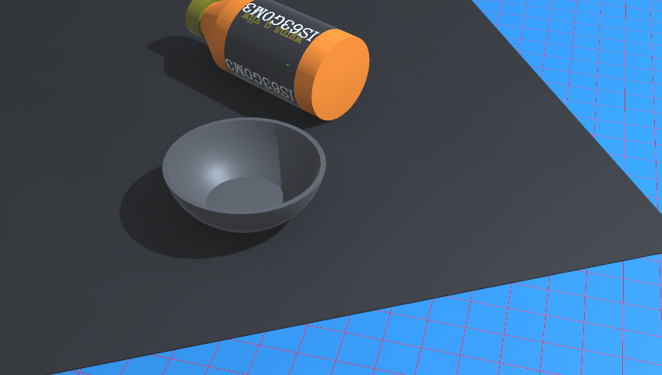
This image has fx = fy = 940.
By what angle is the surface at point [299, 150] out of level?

~66°

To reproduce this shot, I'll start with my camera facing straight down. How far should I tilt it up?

~52°

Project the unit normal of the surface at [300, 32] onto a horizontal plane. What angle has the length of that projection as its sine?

~18°

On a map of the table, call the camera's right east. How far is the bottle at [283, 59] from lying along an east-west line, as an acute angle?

~41°

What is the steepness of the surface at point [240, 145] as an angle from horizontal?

~57°

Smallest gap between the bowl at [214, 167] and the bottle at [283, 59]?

~0.038 meters

